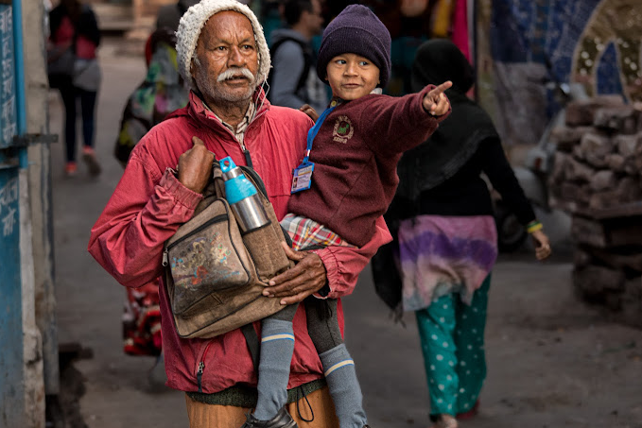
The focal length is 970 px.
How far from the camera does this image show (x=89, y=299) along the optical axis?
7.47 m

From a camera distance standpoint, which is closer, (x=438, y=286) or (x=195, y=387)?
(x=195, y=387)

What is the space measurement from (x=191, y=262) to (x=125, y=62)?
48.5 ft

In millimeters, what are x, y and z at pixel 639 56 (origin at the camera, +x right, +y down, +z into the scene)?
(2623, -1300, 7992)

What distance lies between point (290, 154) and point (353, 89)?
0.25m

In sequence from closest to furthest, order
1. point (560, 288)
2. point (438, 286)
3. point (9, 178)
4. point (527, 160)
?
point (9, 178), point (438, 286), point (560, 288), point (527, 160)

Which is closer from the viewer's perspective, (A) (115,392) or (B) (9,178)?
(B) (9,178)

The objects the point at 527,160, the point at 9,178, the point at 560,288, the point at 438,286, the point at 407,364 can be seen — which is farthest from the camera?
the point at 527,160

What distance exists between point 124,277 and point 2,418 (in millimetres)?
1974

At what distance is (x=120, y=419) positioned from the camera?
16.3 ft

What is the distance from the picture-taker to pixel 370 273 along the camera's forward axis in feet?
27.6

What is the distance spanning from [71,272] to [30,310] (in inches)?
162

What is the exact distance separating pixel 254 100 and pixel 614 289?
449 centimetres

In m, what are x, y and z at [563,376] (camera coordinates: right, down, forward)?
(1.39, 0.93, 5.57)

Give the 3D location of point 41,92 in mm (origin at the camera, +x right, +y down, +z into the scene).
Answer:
(-1315, -573, 4566)

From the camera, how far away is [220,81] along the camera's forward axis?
2538mm

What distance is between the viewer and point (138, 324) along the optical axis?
17.5ft

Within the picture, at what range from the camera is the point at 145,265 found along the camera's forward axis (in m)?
2.43

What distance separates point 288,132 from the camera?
8.96ft

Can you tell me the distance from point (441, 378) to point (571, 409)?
834 mm

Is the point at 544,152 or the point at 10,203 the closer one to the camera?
the point at 10,203

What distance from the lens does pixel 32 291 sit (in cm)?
409

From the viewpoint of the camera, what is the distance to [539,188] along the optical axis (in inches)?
336
